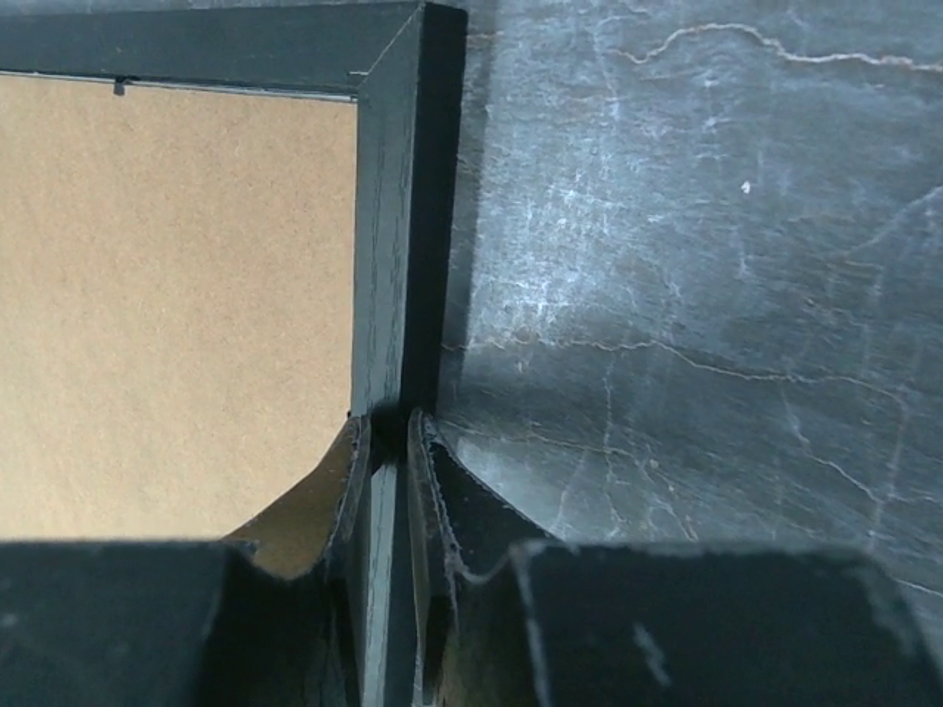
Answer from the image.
The brown backing board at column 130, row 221 — depth? No need to be exact.
Roughly 20 cm from the viewpoint.
L/R offset to the brown backing board from the tips? No need to be exact.
My estimate is 8 cm left.
